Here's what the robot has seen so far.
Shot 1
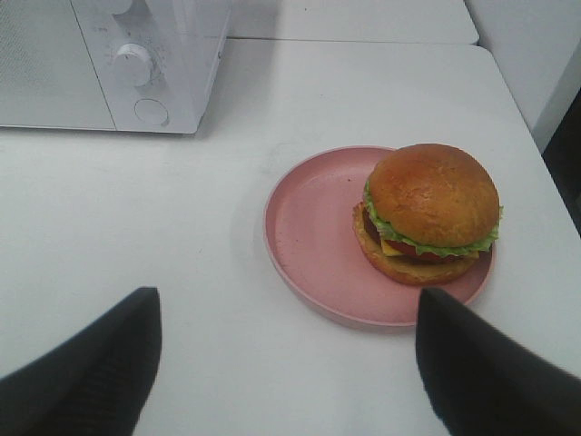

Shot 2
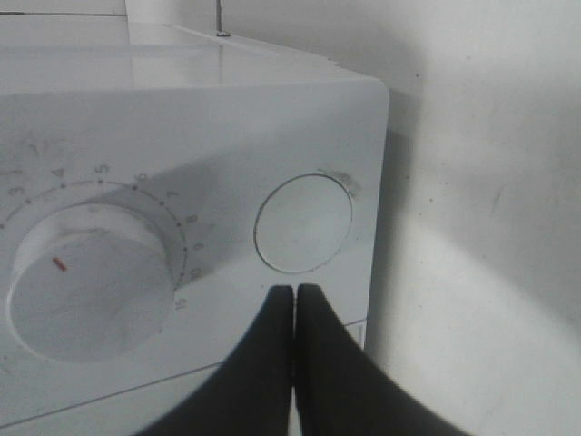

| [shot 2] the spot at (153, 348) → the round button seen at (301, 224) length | 6.0 cm. |
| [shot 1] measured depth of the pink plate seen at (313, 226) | 44.7 cm. |
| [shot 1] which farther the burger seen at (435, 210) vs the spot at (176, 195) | The spot at (176, 195). |
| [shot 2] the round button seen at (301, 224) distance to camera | 14.8 cm. |
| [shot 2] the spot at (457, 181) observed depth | 14.7 cm. |
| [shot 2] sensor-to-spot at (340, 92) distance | 13.9 cm. |
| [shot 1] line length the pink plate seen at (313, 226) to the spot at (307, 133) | 15.1 cm. |
